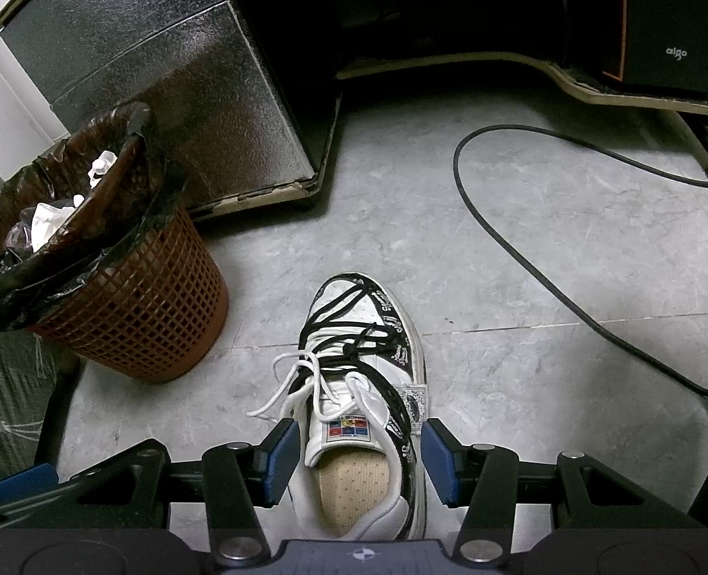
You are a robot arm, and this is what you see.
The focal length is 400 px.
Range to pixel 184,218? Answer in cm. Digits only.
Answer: 41.9
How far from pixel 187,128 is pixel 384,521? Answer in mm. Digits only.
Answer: 472
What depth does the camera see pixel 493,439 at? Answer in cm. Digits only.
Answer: 33.7
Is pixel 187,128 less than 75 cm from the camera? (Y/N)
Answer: Y.
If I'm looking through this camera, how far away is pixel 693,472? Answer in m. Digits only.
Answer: 0.252
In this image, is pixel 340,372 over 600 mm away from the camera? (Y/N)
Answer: N.
